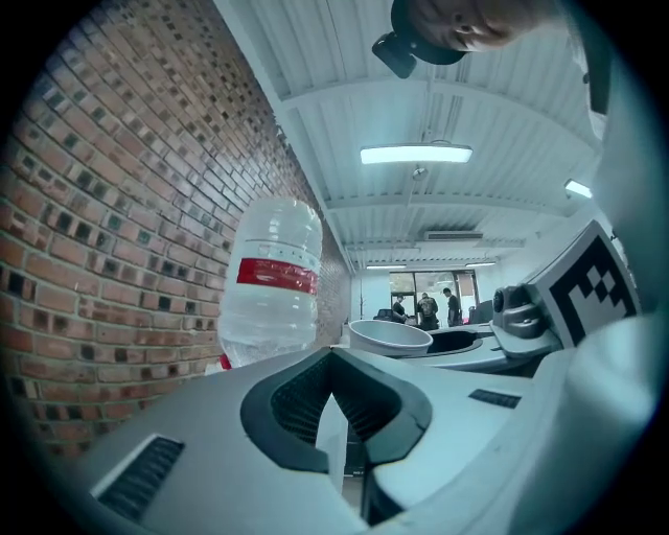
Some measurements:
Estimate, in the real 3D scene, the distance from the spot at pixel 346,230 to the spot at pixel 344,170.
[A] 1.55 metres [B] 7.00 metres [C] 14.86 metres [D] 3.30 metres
A
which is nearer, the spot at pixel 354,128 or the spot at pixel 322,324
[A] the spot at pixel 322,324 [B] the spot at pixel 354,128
B
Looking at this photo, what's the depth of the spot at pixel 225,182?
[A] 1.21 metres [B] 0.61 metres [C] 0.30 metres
B
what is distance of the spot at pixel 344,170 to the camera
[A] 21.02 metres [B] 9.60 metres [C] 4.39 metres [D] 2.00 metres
D
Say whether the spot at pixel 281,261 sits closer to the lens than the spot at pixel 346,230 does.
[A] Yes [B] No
A
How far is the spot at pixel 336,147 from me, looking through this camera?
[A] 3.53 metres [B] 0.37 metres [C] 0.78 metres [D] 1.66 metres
D
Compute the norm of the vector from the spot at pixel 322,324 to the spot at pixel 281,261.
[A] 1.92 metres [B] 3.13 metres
A
